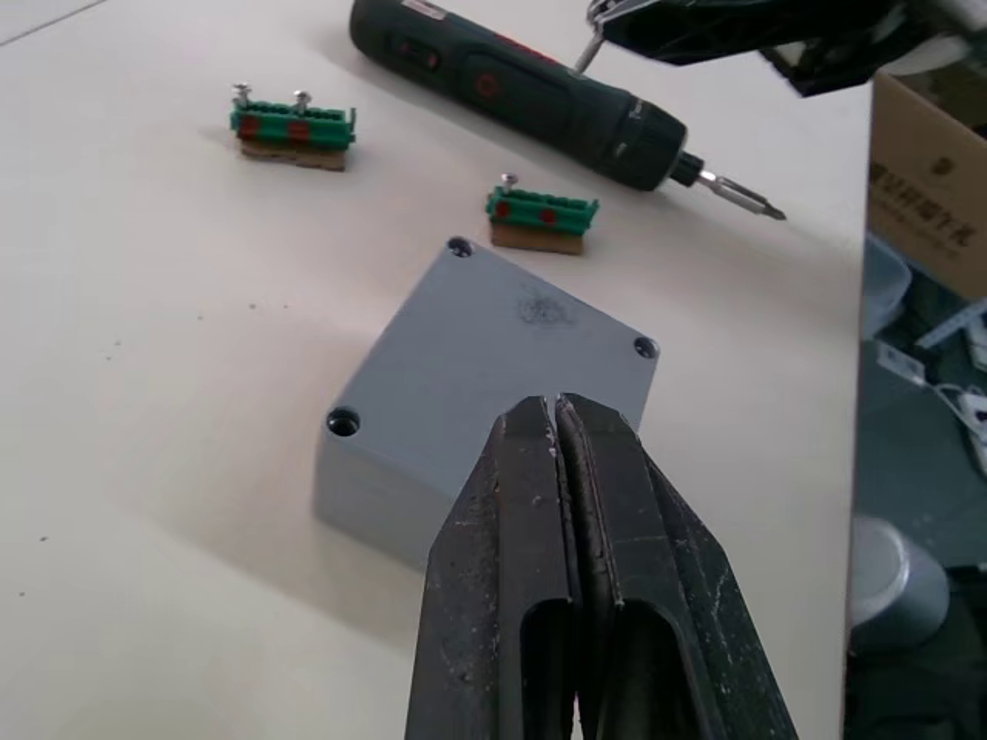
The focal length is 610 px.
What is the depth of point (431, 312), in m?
0.161
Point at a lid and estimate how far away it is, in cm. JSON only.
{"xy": [525, 330], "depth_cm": 16.8}
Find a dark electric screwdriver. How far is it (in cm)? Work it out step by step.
Pixel: (509, 93)
Endpoints: (552, 145), (585, 78)
Apparent size = √((585 - 552)² + (145 - 78)²) = 75 px
Real size ≈ 3.3 cm
Distance from the camera = focal length × real size / apparent size = 610 × 3.3 / 75 = 26.8 cm
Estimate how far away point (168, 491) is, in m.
0.166
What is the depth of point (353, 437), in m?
0.135
